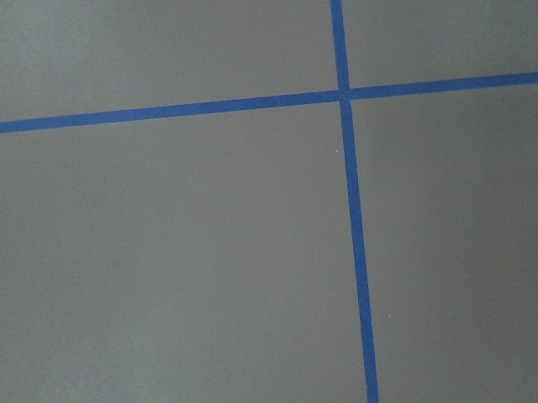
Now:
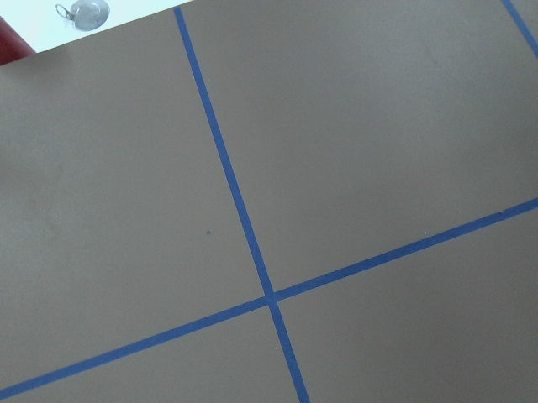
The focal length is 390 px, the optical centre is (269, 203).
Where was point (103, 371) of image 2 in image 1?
[131, 128]
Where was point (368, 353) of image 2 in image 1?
[439, 182]
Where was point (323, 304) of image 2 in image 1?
[404, 116]
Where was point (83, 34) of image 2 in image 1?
out of view
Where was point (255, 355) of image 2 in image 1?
[310, 153]
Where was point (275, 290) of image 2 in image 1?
[352, 86]
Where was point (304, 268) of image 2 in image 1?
[394, 69]
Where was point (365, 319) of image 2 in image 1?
[447, 145]
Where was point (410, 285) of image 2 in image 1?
[511, 120]
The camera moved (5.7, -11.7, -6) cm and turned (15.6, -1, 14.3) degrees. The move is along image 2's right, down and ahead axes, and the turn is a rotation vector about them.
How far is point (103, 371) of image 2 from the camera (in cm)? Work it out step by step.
Match in image 1: (131, 128)
Lens distortion: small
Corrected for the turn = (131, 128) rotated by (-15.6, 1, -14.3) degrees = (138, 269)
Disparity in y = 269 − 371 = -102 px
Pixels from centre = 269 − 203 = 66 px
Depth = (focal length × move down − pixels from centre × move ahead) ÷ disparity = (390 × (-11.7) − 66 × (-6)) ÷ (-102) = (-4563 − (-396)) ÷ (-102) = -4167 ÷ (-102) = 40.9 cm
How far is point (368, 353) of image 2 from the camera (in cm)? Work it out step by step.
Match in image 1: (439, 182)
Lens distortion: small
Corrected for the turn = (439, 182) rotated by (-15.6, 1, -14.3) degrees = (451, 245)
Disparity in y = 245 − 353 = -108 px
Pixels from centre = 245 − 203 = 42 px
Depth = (focal length × move down − pixels from centre × move ahead) ÷ disparity = (390 × (-11.7) − 42 × (-6)) ÷ (-108) = (-4563 − (-252)) ÷ (-108) = -4311 ÷ (-108) = 39.9 cm
